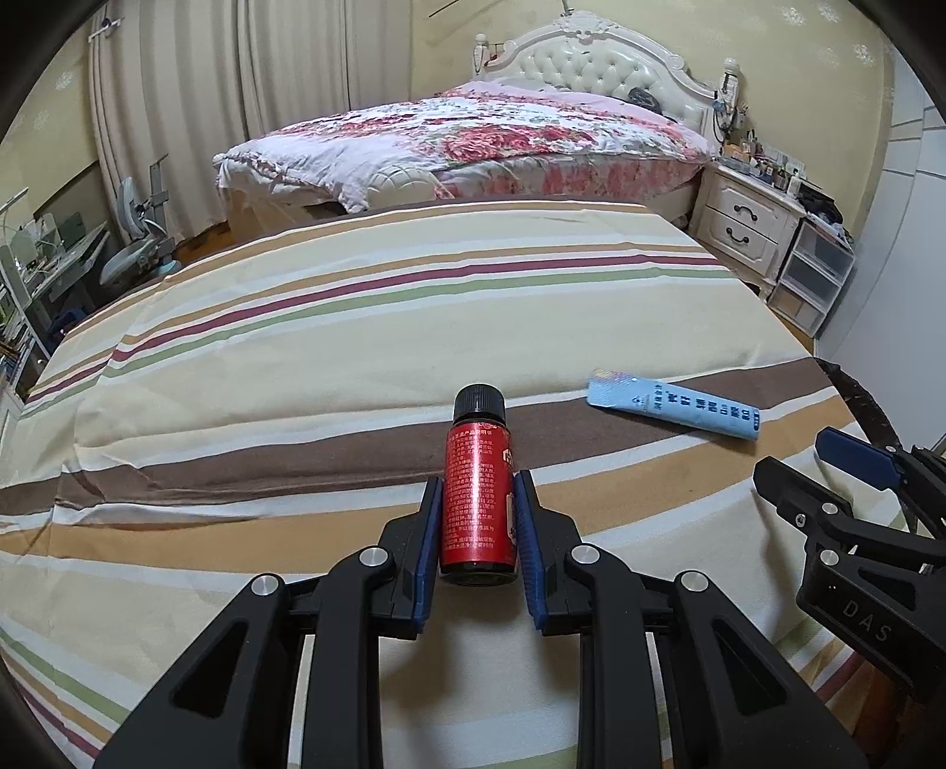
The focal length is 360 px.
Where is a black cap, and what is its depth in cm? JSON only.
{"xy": [478, 398], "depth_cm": 13.1}
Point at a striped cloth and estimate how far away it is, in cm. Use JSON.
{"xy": [244, 417], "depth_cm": 15.3}
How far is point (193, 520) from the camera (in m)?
0.116
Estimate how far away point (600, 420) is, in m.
0.153
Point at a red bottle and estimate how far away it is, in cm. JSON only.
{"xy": [478, 532], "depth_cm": 9.8}
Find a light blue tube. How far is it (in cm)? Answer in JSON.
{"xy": [655, 398], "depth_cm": 15.1}
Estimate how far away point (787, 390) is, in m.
0.164
